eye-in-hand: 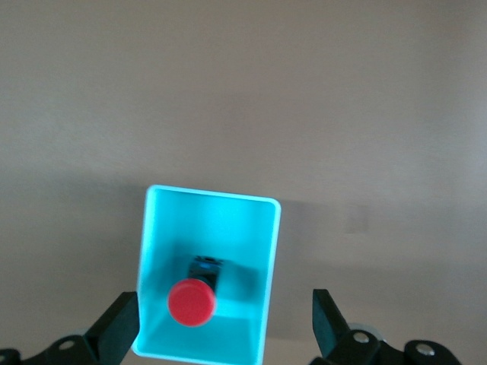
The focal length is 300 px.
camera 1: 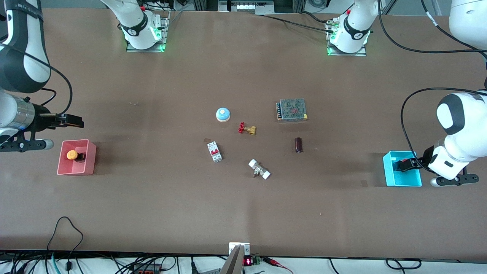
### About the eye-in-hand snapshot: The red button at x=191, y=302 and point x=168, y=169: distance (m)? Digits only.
0.139

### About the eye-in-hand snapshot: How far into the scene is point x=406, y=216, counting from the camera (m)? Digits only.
0.302

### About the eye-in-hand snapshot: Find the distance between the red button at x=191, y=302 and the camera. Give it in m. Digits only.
0.231

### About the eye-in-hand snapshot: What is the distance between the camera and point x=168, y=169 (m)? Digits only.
0.309

